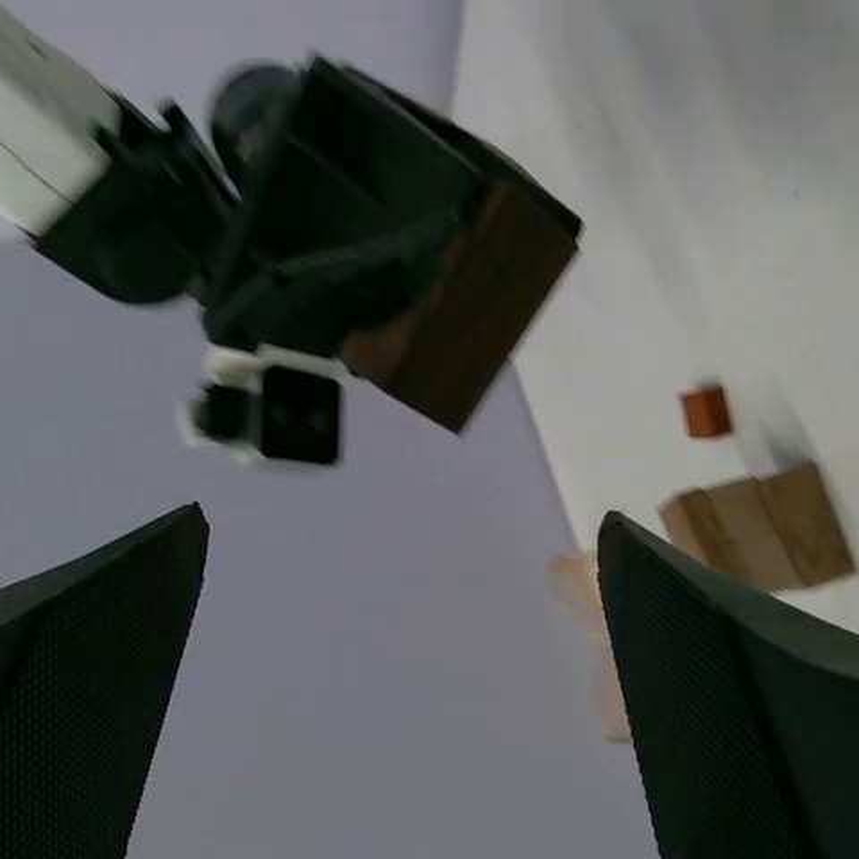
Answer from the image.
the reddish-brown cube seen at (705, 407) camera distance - 0.43 metres
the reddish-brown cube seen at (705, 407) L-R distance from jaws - Right 0.17 metres
